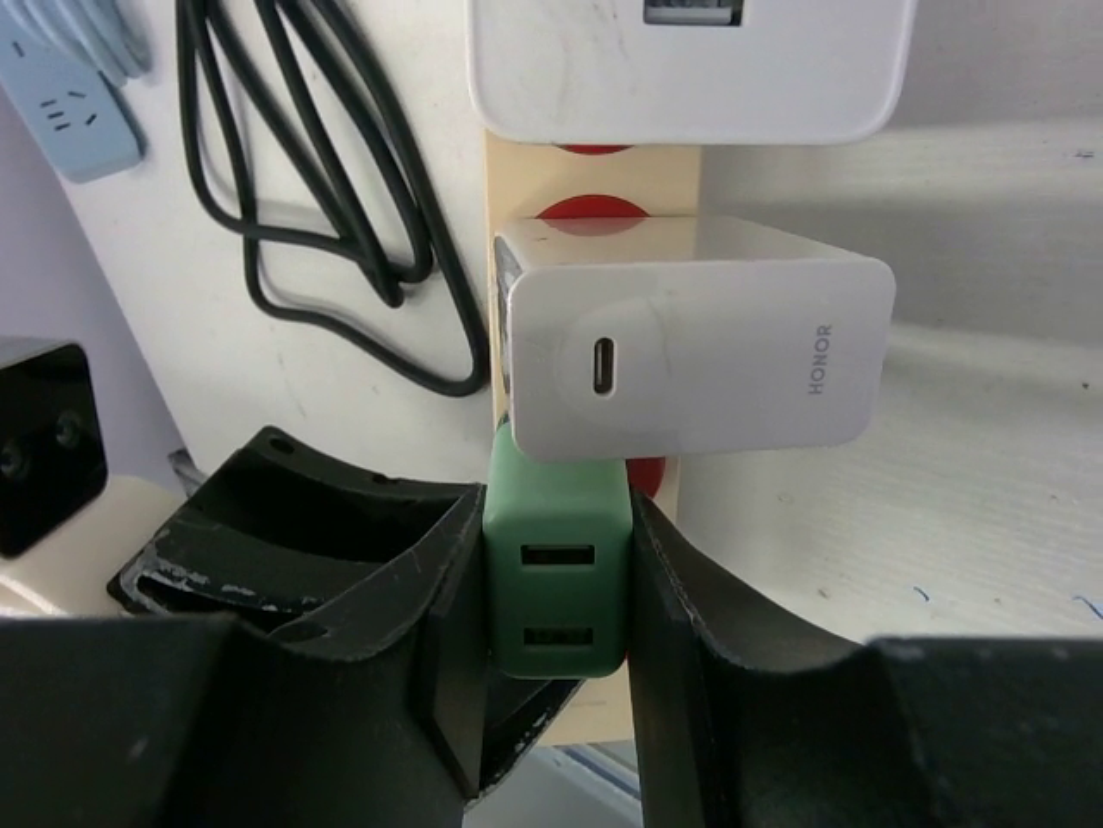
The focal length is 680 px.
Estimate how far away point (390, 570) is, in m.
0.10
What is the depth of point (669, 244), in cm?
11.2
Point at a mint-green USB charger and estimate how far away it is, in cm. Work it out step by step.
Pixel: (557, 518)
Opposite edges: (486, 550), (629, 550)
Apparent size = 629 − 486 = 143 px
Actual size ≈ 2.4 cm
Depth = focal length × actual size ÷ apparent size = 680 × 2.4 ÷ 143 = 11.4 cm
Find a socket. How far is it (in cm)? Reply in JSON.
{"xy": [87, 137], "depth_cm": 37.0}
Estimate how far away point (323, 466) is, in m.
0.20
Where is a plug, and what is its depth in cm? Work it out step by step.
Pixel: (664, 337)
Opposite edges: (503, 340), (886, 335)
Apparent size = √((886 − 503)² + (340 − 335)²) = 383 px
Actual size ≈ 5.7 cm
Depth = focal length × actual size ÷ apparent size = 680 × 5.7 ÷ 383 = 10.1 cm
